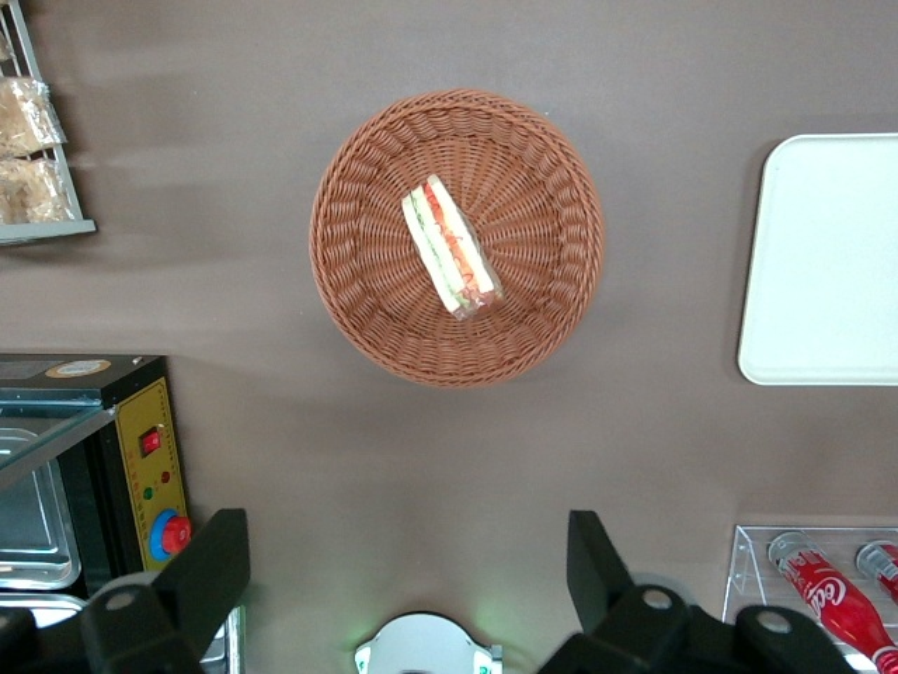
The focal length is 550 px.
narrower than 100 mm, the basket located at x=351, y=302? Nope.
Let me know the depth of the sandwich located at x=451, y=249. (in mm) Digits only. 497
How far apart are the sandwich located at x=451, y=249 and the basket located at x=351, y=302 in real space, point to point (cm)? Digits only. 14.5
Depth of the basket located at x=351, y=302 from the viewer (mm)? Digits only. 585
